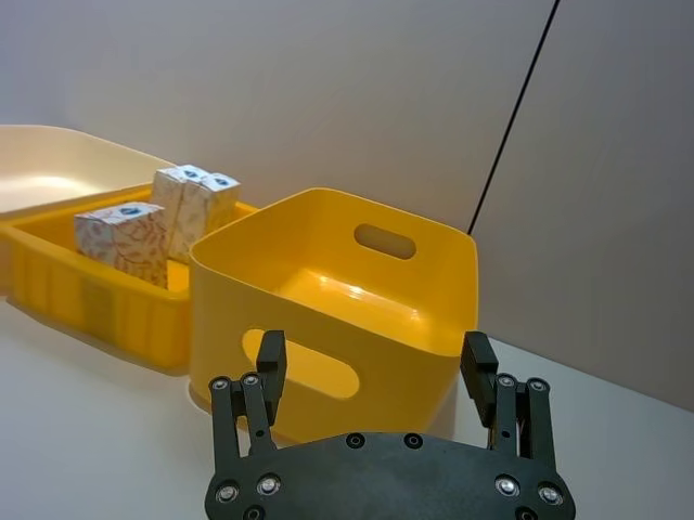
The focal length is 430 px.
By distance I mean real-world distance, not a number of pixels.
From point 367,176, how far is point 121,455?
37.9cm

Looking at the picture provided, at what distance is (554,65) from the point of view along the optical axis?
0.43 metres

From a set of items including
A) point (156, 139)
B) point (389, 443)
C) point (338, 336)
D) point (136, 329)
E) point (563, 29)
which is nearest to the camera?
point (389, 443)

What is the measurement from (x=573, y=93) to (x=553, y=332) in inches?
10.72

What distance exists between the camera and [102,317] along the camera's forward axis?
13.37 inches

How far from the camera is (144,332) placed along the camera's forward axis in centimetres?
33.1

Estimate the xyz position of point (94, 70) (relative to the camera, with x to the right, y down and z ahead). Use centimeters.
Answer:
(-35.2, -26.2, 58.4)

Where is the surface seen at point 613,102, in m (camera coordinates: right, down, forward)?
(0.266, -0.159, 0.424)

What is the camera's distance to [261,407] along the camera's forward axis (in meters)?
0.14

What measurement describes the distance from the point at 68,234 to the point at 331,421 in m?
0.31

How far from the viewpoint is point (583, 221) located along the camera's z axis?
46.8cm

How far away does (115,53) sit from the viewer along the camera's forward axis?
1.859 ft

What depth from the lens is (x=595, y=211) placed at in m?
0.46

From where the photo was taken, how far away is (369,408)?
0.882 ft

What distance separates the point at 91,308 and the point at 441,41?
0.42 m

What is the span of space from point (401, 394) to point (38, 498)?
8.36 inches

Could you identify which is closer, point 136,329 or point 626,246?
point 136,329

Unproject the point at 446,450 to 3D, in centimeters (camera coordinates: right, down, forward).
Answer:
(2.7, 5.2, 11.6)

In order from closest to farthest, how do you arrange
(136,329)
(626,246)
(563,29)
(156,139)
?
1. (136,329)
2. (563,29)
3. (626,246)
4. (156,139)

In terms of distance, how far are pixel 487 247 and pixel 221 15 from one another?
42.4 centimetres

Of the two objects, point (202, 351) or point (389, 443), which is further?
point (202, 351)

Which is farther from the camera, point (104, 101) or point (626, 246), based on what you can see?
point (104, 101)

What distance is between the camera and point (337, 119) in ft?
1.68
